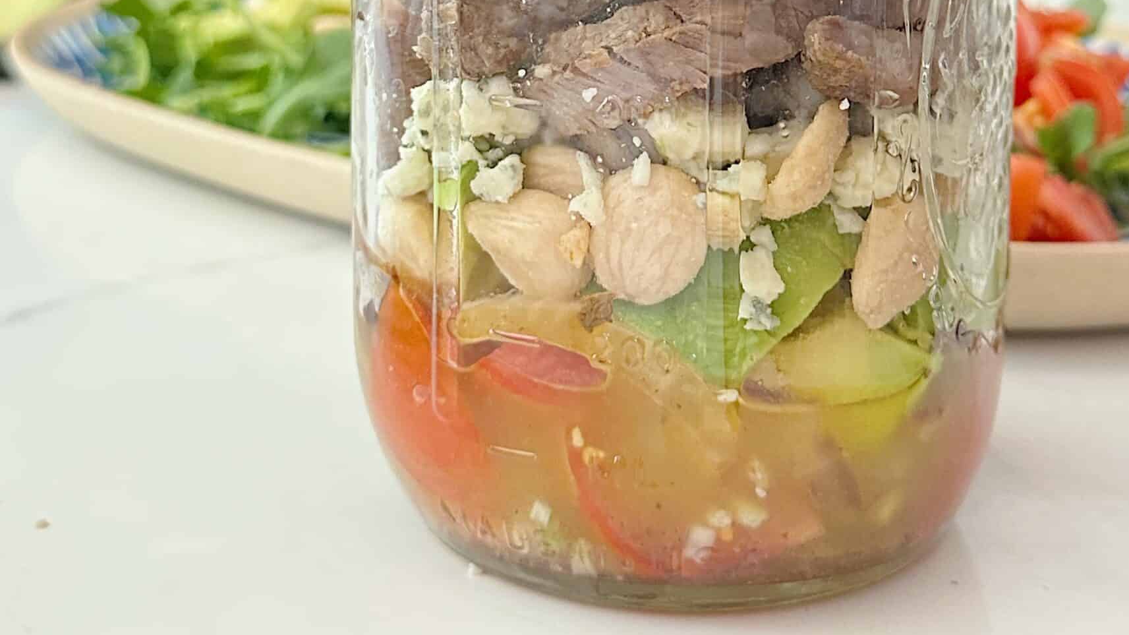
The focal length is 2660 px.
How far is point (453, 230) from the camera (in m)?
0.377
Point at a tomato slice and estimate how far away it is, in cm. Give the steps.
Pixel: (682, 507)
Edge pixels: (571, 469), (810, 541)
Size in the image = sqrt((810 - 571)^2 + (541 - 469)^2) = 250 px
Physical size: about 3.5 cm
Depth = focal length * physical size / size in the image = 2660 * 3.5 / 250 = 37.2 cm
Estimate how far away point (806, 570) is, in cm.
37.3
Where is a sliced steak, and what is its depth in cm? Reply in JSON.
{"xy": [670, 51], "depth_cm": 35.8}
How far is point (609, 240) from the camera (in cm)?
35.9
